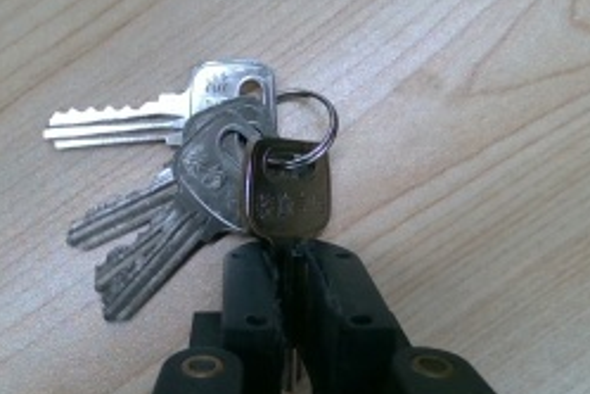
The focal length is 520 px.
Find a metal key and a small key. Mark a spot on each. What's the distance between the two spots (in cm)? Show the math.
Metal key: pixel (226, 79), depth ≈ 11.4 cm
Small key: pixel (124, 214), depth ≈ 11.5 cm
Gap across the image ≈ 3.8 cm
Depth gap = 11.5 - 11.4 = 0.1 cm
Total distance = √(gap across the image² + depth gap²) = √(3.8² + 0.1²) = 3.8 cm
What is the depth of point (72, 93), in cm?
11.7
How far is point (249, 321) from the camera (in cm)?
7.7
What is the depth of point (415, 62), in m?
0.114
